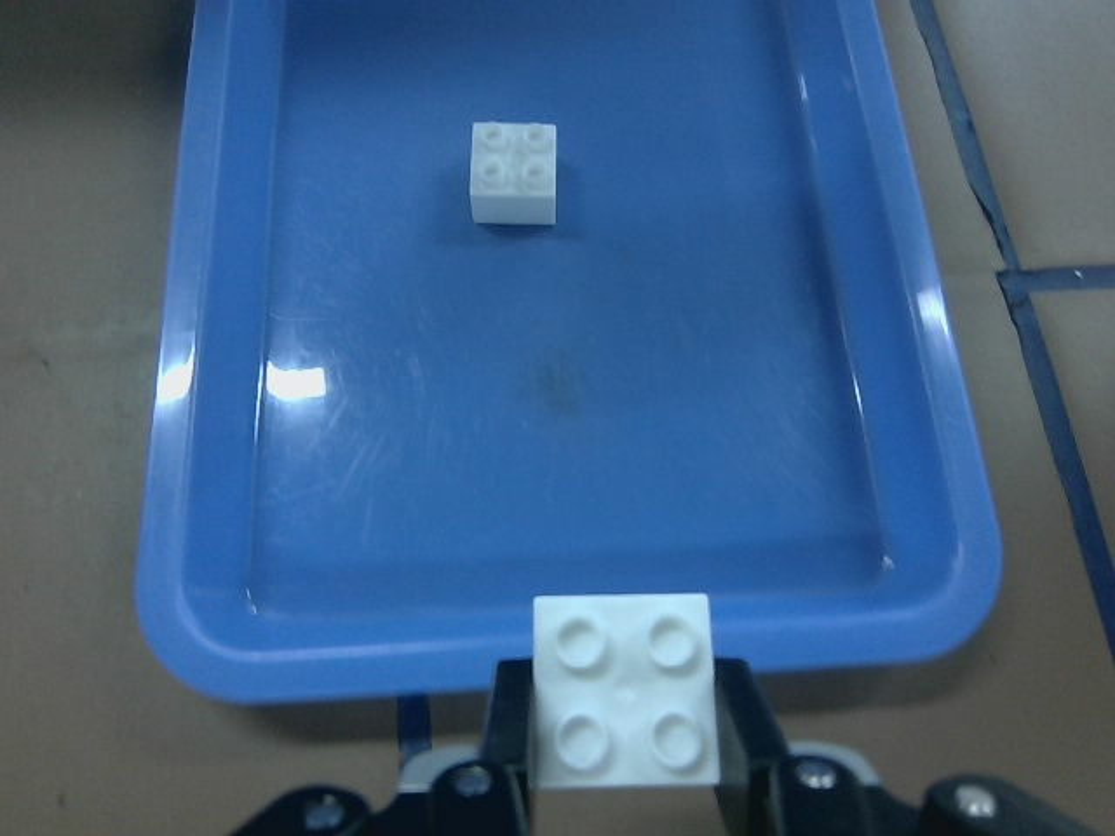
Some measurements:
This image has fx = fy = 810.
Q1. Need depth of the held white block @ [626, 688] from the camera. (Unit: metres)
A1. 0.140 m, roughly.

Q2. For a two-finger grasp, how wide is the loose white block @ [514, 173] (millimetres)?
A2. Around 31 mm, I'd say.

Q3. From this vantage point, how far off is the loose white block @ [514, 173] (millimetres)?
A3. I'd say 301 mm.

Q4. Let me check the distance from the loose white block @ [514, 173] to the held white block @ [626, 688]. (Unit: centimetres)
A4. 21.4 cm

